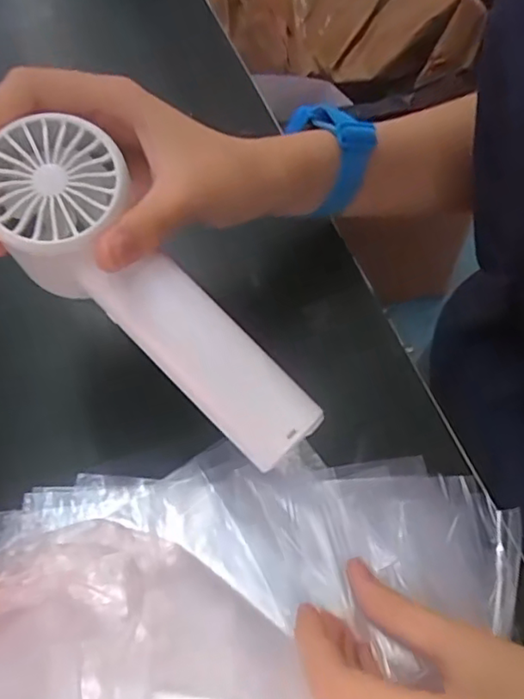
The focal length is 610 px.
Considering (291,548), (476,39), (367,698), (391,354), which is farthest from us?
(476,39)

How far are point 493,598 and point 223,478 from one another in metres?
0.14

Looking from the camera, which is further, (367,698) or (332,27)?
(332,27)

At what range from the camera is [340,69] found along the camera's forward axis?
0.79 m

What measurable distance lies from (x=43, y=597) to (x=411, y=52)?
76.0cm

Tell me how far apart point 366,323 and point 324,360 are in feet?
0.11

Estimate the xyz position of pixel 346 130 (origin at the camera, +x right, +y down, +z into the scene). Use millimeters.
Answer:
(43, -110, 308)

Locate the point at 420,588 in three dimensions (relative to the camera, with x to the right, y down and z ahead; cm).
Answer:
(7.4, 11.2, 28.4)

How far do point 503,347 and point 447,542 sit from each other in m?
0.13

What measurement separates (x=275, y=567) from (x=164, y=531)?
56mm

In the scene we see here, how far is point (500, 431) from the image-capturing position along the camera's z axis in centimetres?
37.8

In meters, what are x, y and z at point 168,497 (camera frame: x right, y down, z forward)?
(-0.046, 0.074, 0.302)

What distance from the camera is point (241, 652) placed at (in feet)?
0.84

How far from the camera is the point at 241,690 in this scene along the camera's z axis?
24.4cm

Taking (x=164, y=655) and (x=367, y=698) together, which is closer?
(x=367, y=698)

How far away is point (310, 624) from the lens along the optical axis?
0.23 meters

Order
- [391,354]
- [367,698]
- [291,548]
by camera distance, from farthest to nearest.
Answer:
[391,354], [291,548], [367,698]

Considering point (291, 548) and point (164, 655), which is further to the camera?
point (291, 548)

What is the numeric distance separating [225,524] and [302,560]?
0.04 meters

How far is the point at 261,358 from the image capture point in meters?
0.24

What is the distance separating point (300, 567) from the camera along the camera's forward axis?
28.7cm

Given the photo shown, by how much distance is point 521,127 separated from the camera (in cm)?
25.4

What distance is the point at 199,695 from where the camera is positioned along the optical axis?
0.24 meters
